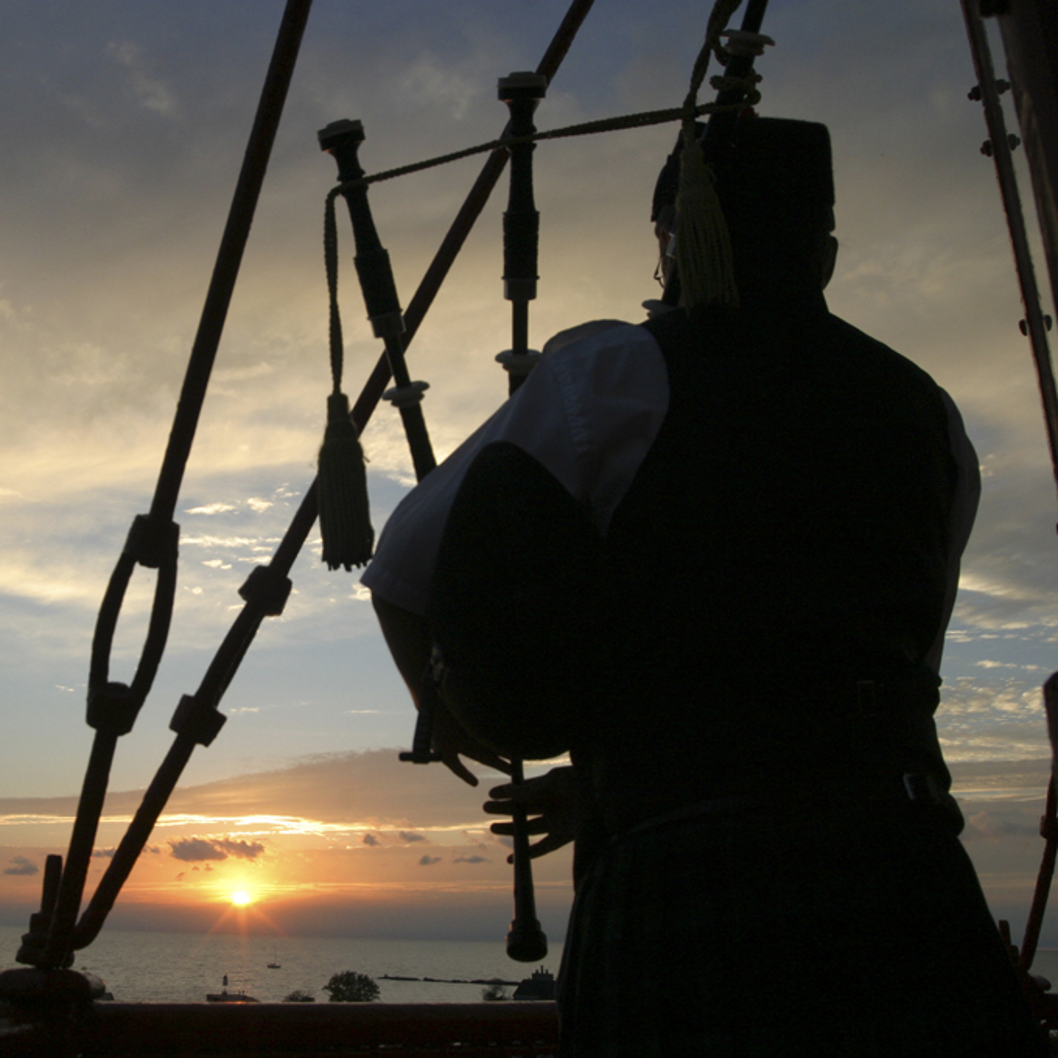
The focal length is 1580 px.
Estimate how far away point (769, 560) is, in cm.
153.6
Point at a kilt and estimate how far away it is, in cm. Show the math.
Pixel: (788, 940)
Edges: (568, 935), (1007, 954)
Span in pixels = sqrt((1007 - 568)^2 + (954 - 935)^2) = 439 px
Real span: about 41.2 cm
Depth = focal length * real span / span in pixels = 1580 * 41.2 / 439 = 148.3 cm
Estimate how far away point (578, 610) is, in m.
1.55
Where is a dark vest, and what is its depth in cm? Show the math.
Pixel: (777, 568)
Edges: (730, 792), (823, 311)
Span in pixels = sqrt((823 - 730)^2 + (792 - 311)^2) = 490 px
Real span: about 48.3 cm
Depth = focal length * real span / span in pixels = 1580 * 48.3 / 490 = 155.7 cm
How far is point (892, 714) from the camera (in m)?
1.53
